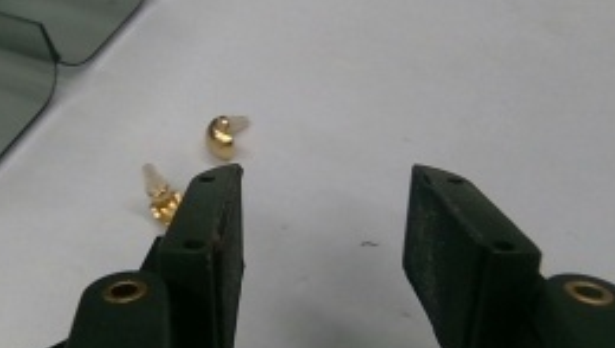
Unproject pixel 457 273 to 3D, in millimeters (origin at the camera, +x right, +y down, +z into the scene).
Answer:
(23, 15, 79)

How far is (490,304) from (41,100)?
6.02 inches

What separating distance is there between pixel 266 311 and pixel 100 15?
0.401 feet

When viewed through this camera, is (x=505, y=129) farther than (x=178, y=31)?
No

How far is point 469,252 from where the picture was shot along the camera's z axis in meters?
0.075

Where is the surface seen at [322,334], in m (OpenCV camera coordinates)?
(0.004, 0.040, 0.126)

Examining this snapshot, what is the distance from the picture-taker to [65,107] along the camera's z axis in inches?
6.77

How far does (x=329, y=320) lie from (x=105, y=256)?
6.4 centimetres

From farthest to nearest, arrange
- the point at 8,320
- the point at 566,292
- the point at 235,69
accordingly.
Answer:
the point at 235,69 > the point at 8,320 > the point at 566,292

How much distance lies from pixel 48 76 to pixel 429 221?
0.136 meters

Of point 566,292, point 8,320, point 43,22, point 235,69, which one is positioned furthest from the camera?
point 235,69

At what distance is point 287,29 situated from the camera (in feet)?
0.643

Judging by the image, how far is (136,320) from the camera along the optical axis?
0.061 metres

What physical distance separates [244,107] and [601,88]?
11.9 centimetres

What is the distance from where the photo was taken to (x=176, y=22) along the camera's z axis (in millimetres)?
199

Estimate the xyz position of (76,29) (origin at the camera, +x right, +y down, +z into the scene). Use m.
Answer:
(-0.078, -0.049, 0.172)

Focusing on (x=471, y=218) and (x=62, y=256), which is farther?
(x=62, y=256)

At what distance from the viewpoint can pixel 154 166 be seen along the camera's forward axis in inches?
6.19

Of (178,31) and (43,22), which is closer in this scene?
(43,22)

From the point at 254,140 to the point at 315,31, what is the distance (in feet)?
0.187

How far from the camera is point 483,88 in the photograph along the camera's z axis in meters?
0.177

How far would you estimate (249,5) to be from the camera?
0.205m

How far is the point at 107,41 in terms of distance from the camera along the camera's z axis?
0.192 meters
